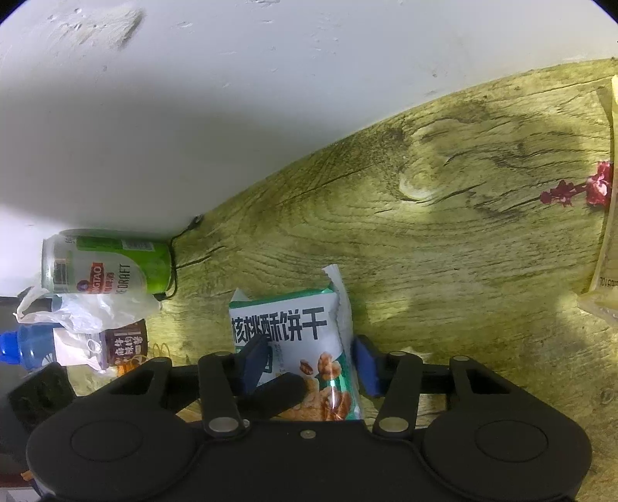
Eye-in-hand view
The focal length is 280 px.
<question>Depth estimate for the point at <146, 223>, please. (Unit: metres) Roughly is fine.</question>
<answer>0.27 metres.</answer>
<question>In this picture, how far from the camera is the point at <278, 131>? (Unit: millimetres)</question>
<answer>172 millimetres.</answer>
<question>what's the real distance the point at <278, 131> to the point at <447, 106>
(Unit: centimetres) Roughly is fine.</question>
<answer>11 centimetres.</answer>
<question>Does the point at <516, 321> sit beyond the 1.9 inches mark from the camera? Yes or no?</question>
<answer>Yes.</answer>
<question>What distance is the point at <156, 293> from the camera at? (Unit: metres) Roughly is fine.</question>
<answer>0.33 metres.</answer>
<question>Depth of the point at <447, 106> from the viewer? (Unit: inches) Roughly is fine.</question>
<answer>5 inches.</answer>
